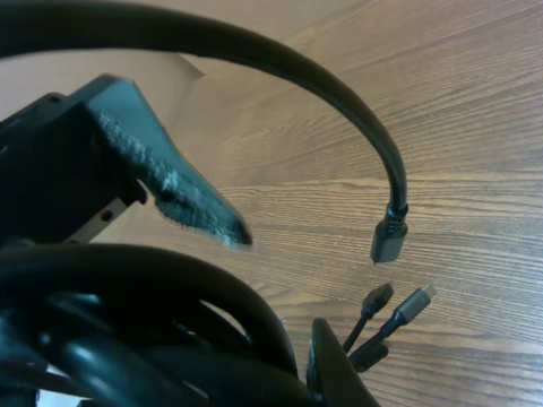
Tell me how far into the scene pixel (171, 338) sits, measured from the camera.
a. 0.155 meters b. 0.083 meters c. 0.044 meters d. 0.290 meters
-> b.
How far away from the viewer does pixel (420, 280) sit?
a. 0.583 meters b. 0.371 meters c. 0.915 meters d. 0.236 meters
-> b.
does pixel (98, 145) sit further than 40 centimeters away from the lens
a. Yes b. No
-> b.
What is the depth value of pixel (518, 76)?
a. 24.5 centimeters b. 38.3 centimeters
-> b.
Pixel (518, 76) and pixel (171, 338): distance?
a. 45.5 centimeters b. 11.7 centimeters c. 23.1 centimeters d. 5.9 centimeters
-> a.
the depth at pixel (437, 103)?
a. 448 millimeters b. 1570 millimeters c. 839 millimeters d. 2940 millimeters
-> a.
